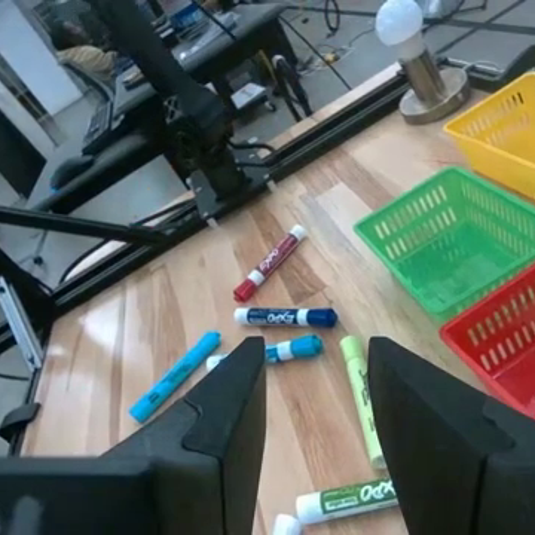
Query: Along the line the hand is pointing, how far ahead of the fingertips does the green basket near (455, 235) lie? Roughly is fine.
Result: roughly 0.35 m
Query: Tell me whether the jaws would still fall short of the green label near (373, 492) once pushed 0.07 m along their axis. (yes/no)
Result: yes
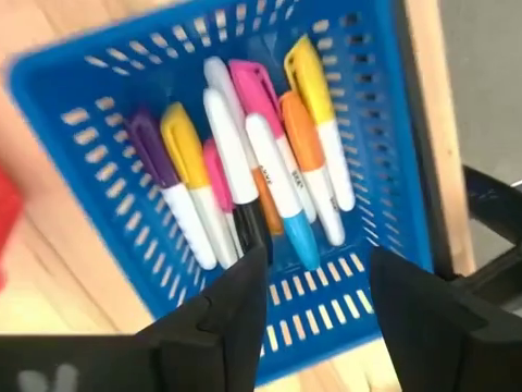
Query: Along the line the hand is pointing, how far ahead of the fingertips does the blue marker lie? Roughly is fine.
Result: roughly 0.06 m
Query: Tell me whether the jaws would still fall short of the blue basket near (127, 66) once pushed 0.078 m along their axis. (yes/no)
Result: no
